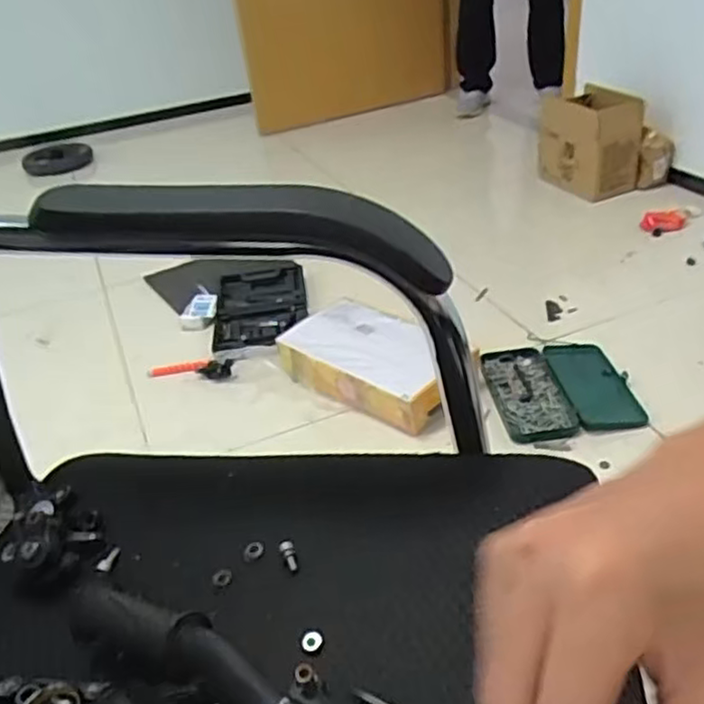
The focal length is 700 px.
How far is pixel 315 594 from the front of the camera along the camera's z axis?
433mm

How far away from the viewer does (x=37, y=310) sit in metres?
1.626

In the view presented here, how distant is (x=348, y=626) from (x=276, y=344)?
1023mm

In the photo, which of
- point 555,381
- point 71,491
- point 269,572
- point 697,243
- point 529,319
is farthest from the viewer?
point 697,243

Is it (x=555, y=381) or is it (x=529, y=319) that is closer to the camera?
(x=555, y=381)

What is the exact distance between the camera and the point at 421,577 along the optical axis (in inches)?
16.85

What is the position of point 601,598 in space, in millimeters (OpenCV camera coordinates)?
(68, 67, 189)

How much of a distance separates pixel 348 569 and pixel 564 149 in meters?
1.821

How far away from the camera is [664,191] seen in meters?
1.974

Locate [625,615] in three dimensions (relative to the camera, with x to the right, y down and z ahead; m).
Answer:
(0.075, 0.072, 0.191)

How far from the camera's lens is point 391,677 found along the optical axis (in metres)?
0.380

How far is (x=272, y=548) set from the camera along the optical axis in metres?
0.463

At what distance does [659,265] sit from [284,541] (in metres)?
1.473

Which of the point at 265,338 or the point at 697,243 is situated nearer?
the point at 265,338

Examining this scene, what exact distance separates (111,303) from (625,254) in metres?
1.209

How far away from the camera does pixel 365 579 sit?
0.435m

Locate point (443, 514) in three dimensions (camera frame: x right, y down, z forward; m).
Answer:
(0.061, 0.108, 0.466)

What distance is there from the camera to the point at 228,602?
436 mm

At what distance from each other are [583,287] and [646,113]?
68.3 centimetres

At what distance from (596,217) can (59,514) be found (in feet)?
5.693

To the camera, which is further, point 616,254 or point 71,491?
point 616,254

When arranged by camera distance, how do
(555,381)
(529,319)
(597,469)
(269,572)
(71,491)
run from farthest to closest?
(529,319)
(555,381)
(597,469)
(71,491)
(269,572)

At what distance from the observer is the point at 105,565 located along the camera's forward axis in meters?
0.467
